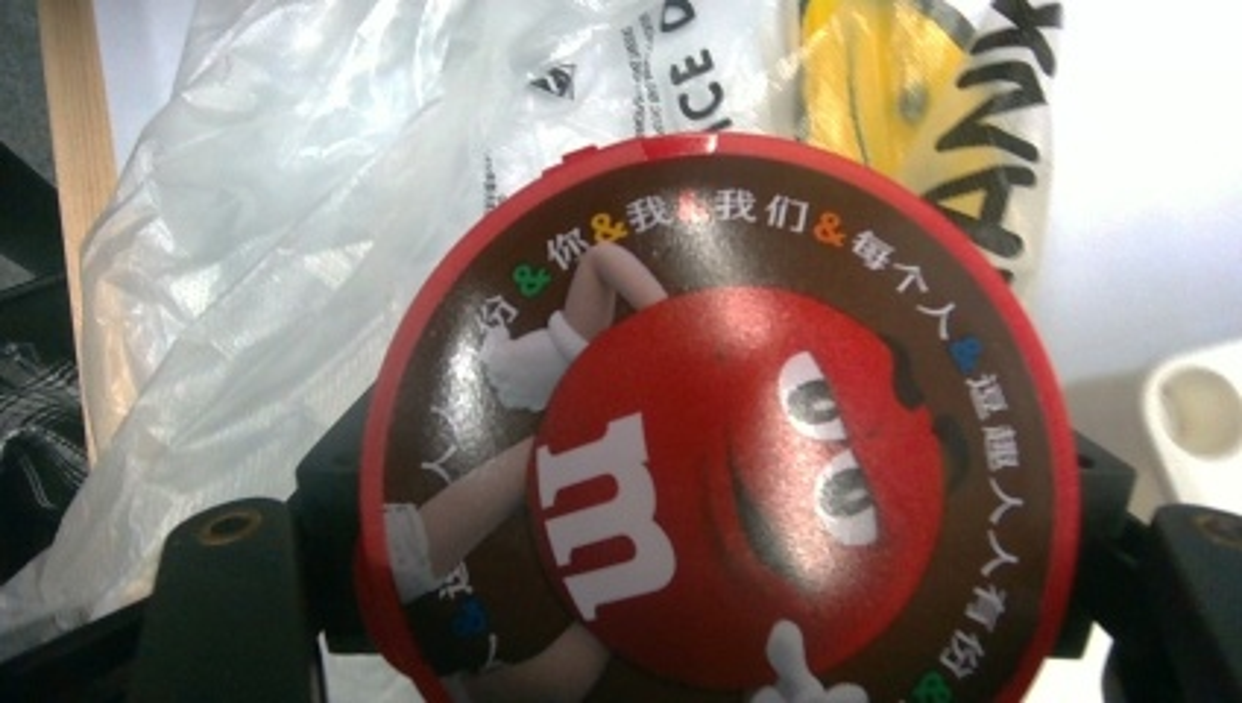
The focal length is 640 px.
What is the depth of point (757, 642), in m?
0.051
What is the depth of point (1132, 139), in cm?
20.5
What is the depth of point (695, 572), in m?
0.052
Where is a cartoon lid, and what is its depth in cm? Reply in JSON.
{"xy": [722, 478], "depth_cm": 5.2}
